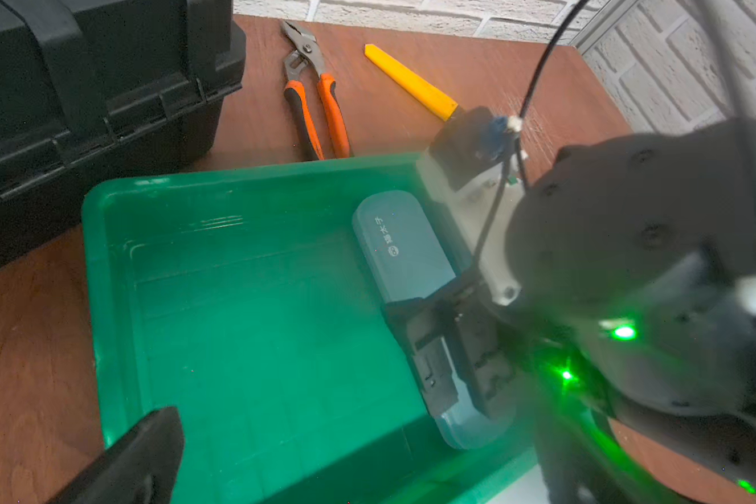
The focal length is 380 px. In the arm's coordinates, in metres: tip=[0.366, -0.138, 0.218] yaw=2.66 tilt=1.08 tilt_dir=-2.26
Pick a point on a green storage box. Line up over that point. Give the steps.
Green storage box: pixel (239, 326)
Going straight down, the gripper lands at: (253, 447)
Error right in the image: about -0.021 m
Error up in the image: about 0.073 m
Image right, in the arm's axes = (cos(yaw), sin(yaw)) = (cos(2.66), sin(2.66)) = (-0.886, 0.463)
Image up, in the arm's axes = (-sin(yaw), cos(yaw)) = (-0.463, -0.886)
Move = error right * image right + error up * image up = -0.021 * (-0.886, 0.463) + 0.073 * (-0.463, -0.886) = (-0.015, -0.074) m
Target = tip + move = (0.366, -0.138) + (-0.015, -0.074) = (0.351, -0.212) m
Distance to move = sqrt((-0.015)^2 + (-0.074)^2) = 0.076 m
Lined up before moving (within 0.02 m)? 0.076 >= 0.02, so no
